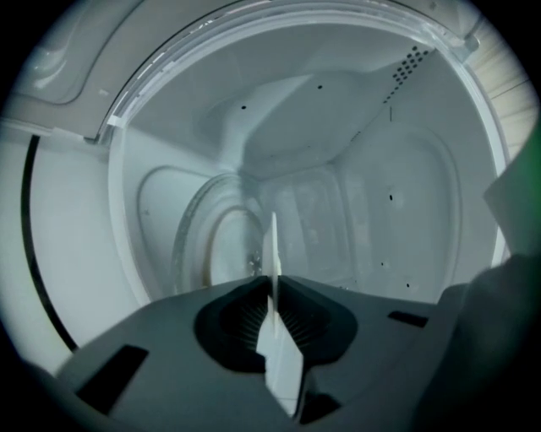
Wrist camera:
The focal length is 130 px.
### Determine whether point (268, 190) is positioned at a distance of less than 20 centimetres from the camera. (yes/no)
no

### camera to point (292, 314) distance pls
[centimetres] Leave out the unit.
7.9

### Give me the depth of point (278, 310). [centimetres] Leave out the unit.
9.8

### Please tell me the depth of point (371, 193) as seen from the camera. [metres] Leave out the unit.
0.160

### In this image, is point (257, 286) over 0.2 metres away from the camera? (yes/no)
no

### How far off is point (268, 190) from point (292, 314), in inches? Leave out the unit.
9.2

